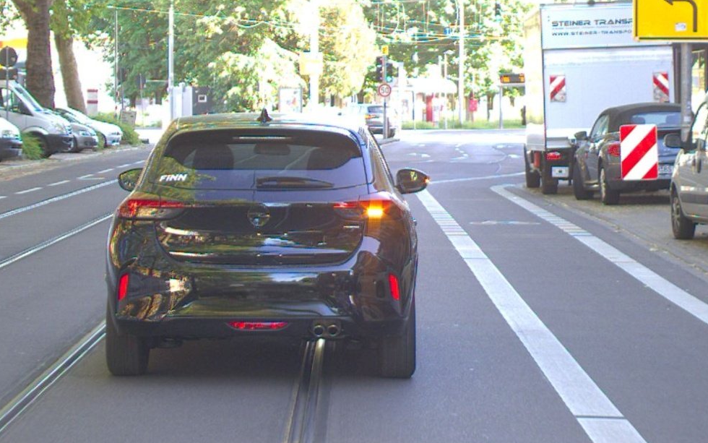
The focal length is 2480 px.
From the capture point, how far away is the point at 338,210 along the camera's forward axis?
12.7m

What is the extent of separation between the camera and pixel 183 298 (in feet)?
41.8

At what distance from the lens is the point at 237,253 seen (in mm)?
12745

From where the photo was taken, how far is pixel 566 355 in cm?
1507

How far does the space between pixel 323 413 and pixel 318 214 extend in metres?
1.07

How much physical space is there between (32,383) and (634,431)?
11.2 ft

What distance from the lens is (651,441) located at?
11.5 metres

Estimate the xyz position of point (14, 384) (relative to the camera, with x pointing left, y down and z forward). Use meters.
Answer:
(1.80, 0.85, 13.18)

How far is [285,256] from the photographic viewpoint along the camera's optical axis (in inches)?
499

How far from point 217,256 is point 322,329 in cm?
66

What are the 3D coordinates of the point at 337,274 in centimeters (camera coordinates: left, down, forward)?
(8, 27, 1271)

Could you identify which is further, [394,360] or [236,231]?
[394,360]

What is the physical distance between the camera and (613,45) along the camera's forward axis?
133 ft

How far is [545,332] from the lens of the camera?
54.3 ft

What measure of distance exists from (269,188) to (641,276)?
9663 mm

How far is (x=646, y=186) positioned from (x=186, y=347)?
23.9 m

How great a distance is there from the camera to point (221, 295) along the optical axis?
12.3 meters

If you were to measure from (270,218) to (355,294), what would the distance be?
585 millimetres

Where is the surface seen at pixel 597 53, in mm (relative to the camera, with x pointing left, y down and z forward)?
(-3994, -2737, 40442)

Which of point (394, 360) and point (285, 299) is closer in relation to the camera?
point (285, 299)
